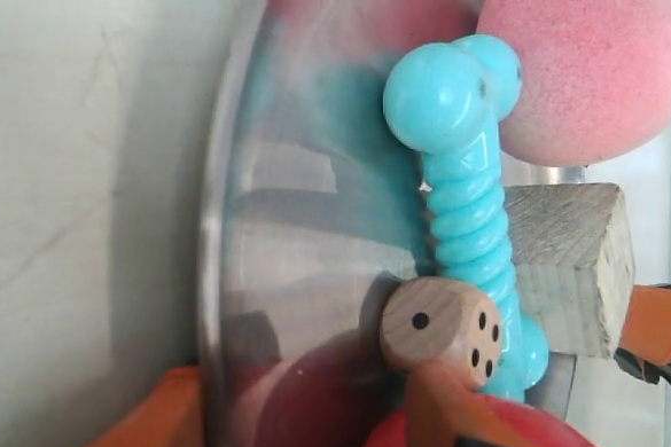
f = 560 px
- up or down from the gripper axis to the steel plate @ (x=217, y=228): Up
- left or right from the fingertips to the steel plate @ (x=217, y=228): Left
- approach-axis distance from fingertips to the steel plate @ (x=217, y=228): 0.014 m
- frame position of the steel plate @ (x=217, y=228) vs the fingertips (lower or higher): Higher
